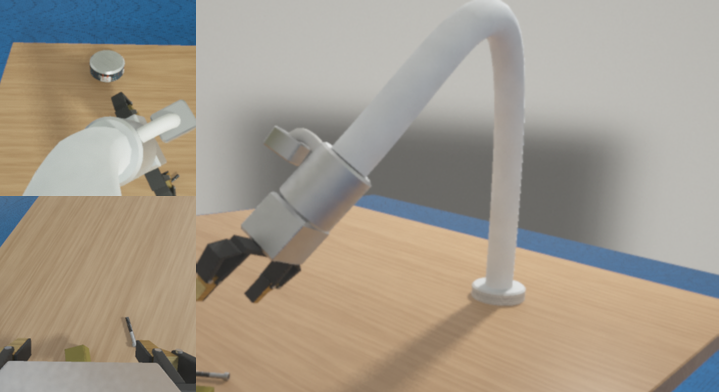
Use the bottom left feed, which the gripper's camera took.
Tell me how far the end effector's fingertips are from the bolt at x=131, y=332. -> approximately 117 mm
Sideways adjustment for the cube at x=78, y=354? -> left by 9 mm
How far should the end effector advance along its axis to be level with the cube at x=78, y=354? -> approximately 80 mm
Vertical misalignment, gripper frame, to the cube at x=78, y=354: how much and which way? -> down by 45 mm
